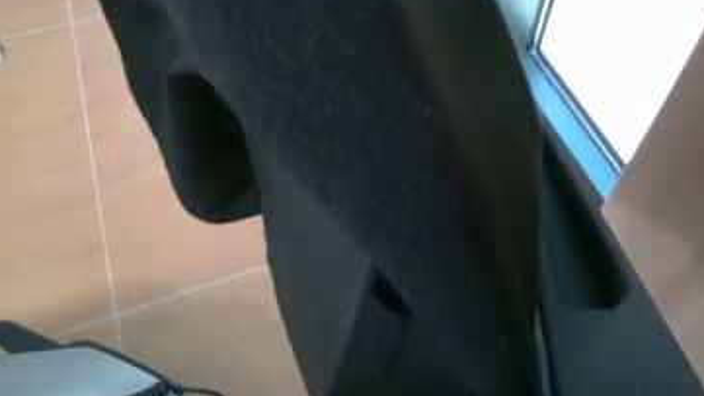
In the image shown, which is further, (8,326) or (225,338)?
(225,338)

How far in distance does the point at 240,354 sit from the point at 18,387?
1.183 ft

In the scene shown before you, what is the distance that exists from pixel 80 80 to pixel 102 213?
374mm

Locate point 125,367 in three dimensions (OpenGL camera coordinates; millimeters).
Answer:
(-304, -229, -922)

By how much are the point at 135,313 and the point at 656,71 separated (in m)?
1.070

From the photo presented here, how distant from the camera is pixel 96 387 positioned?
0.903 metres

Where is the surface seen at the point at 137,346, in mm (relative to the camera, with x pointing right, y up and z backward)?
(-368, -255, -1174)

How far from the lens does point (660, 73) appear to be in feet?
3.697

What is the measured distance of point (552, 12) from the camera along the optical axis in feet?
4.529

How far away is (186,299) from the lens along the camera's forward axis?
3.996 ft

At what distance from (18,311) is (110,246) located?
0.590 feet

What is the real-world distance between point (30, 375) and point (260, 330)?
1.255ft

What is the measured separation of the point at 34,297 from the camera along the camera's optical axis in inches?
47.83

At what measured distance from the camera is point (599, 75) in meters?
1.309

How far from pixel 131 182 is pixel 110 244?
0.142 meters

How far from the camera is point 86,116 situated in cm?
143.8

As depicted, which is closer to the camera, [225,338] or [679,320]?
[679,320]

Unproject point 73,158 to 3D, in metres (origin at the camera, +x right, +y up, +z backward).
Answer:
(-0.571, 0.085, -1.376)

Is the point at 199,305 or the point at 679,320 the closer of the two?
the point at 679,320

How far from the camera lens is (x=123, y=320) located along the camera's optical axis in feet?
3.926

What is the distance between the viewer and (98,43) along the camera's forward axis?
156.3cm
